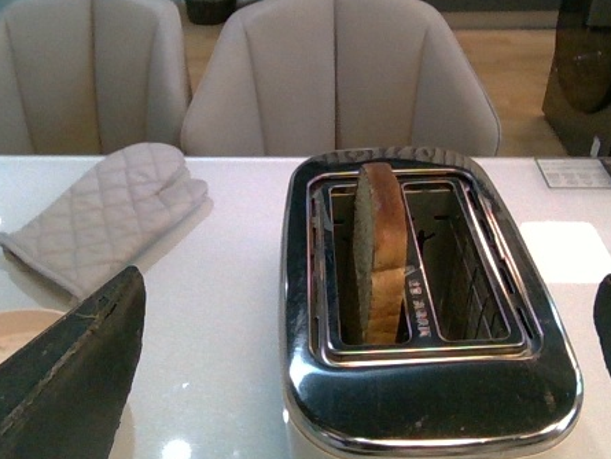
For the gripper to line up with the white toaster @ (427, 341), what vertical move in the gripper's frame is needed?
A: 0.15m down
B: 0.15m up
A
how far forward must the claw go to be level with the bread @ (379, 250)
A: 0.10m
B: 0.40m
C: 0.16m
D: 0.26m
C
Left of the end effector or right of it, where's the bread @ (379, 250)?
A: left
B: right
B
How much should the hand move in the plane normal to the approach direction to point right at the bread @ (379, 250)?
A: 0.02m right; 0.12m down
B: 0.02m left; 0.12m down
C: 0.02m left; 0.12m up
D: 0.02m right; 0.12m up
A
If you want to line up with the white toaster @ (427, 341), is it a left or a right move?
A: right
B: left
A
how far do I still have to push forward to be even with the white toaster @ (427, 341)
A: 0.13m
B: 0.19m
A
